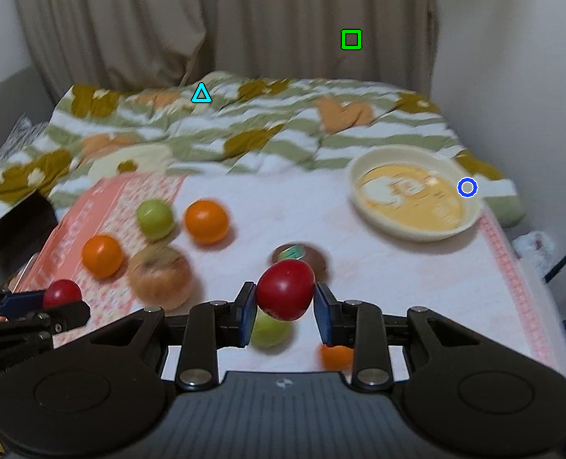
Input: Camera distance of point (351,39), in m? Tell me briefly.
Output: About 1.239 metres.
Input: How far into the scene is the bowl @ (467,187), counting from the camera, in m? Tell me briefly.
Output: Approximately 0.390 metres.
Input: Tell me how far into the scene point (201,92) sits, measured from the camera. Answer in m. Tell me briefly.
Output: Looks like 1.179 metres.
